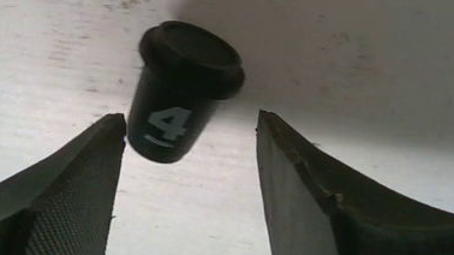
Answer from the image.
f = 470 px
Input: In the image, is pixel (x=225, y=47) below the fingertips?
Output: no
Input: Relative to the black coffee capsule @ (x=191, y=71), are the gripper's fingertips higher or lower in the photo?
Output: lower
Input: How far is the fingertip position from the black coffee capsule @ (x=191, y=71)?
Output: 0.021 m
